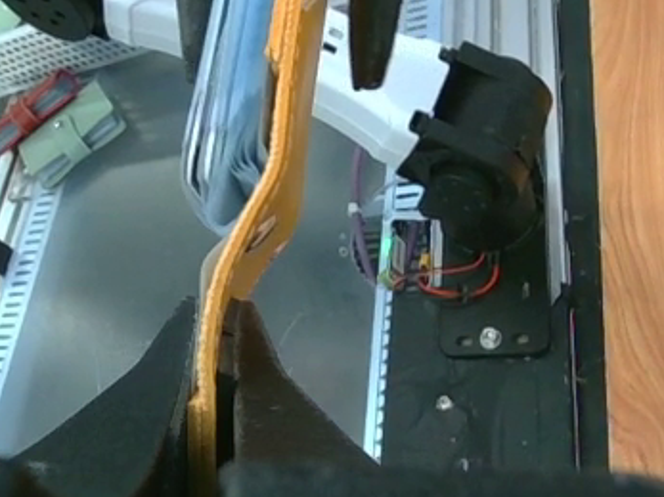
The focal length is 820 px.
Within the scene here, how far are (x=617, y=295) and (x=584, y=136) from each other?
0.130m

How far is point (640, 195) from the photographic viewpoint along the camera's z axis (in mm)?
556

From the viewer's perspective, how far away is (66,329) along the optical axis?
0.696 m

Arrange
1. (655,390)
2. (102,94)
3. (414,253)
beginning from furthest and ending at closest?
(102,94) > (414,253) > (655,390)

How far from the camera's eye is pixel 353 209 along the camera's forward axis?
63.5 centimetres

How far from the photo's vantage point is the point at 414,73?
18.27 inches

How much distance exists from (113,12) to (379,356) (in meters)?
0.284

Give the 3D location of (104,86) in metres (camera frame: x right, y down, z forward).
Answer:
(-0.239, -0.170, 0.837)

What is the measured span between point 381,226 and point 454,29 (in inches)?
7.51

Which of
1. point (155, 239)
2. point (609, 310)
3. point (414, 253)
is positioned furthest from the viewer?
point (155, 239)

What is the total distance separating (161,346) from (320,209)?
1.759 ft

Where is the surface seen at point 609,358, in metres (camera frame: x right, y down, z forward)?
(0.165, 0.065, 0.514)

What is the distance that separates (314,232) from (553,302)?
19.1cm

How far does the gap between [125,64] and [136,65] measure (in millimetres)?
19

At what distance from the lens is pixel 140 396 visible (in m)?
0.095

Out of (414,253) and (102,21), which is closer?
(102,21)

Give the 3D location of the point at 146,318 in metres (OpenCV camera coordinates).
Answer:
(-0.153, 0.057, 0.667)

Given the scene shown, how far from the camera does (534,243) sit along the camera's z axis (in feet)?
1.832

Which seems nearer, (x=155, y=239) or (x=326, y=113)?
(x=326, y=113)

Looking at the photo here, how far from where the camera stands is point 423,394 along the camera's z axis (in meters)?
0.544

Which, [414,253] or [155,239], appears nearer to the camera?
[414,253]

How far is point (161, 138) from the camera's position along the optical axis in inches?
30.10

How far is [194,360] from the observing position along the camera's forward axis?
10.8 cm
